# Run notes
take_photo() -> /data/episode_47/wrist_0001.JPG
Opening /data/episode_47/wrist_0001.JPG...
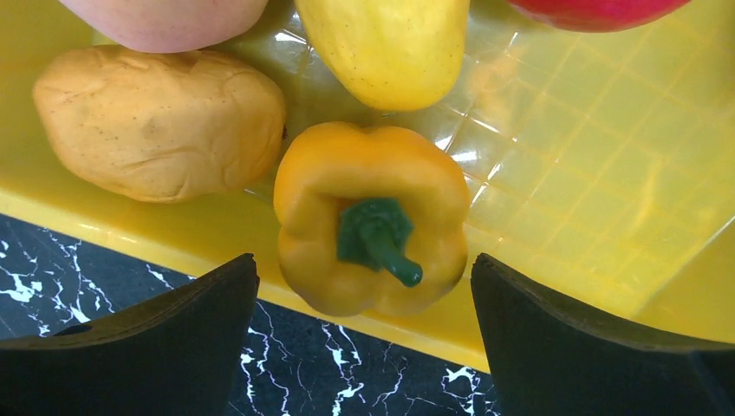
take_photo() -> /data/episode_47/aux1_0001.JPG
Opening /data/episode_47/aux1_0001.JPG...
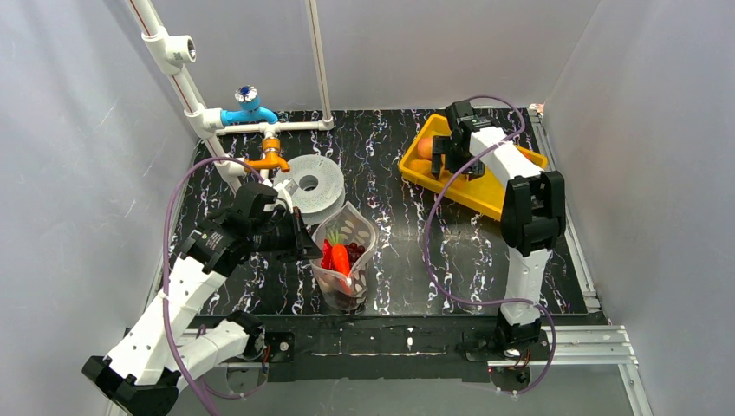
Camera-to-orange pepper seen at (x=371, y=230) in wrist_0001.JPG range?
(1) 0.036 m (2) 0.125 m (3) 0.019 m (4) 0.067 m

(2) 0.125 m

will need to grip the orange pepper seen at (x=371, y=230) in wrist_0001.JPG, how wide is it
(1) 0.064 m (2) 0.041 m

(1) 0.064 m

